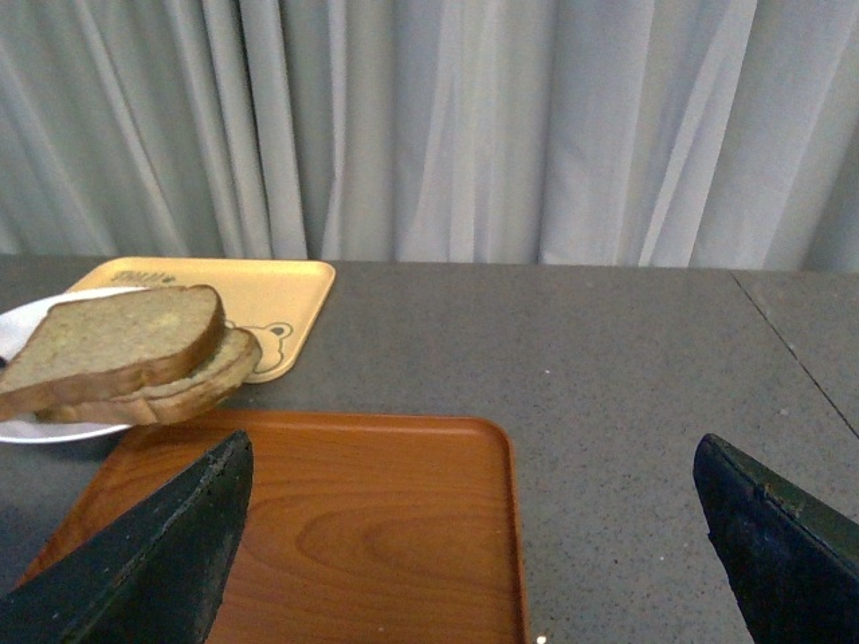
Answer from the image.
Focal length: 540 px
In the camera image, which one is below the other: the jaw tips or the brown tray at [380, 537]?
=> The brown tray at [380, 537].
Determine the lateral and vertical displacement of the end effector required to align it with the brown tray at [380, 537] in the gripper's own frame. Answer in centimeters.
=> Left by 4.1 cm, then down by 22.8 cm.
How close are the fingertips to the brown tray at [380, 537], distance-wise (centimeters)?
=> Around 28.3 cm.
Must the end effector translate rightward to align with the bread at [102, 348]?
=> No.
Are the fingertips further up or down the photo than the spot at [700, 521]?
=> Up.
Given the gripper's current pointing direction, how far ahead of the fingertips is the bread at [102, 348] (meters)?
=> Around 0.252 m.
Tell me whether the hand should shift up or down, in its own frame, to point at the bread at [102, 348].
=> Down.
